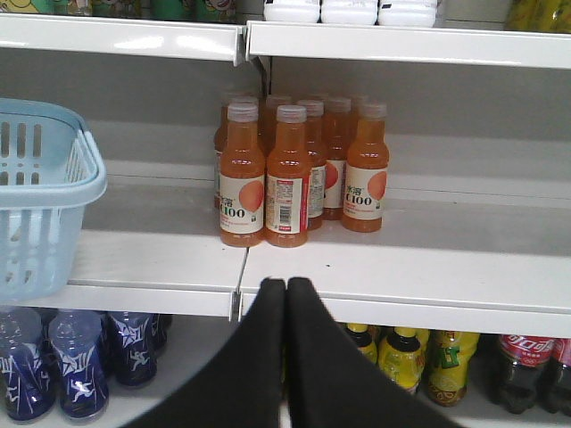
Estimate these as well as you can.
The range from the camera to the surface at [335, 18] is 495 mm.
Looking at the surface at [462, 359] and the surface at [505, 64], what sits nearer the lens is the surface at [505, 64].
The distance between the camera and the surface at [464, 349] comes out to 709 mm.
The estimated depth of the surface at [28, 330] from the camera is 649 mm.
Of the surface at [554, 319] and the surface at [305, 233], the camera is closer to the surface at [554, 319].
The 3D distance between the surface at [335, 18] and the surface at [28, 330] comes to 602 mm.
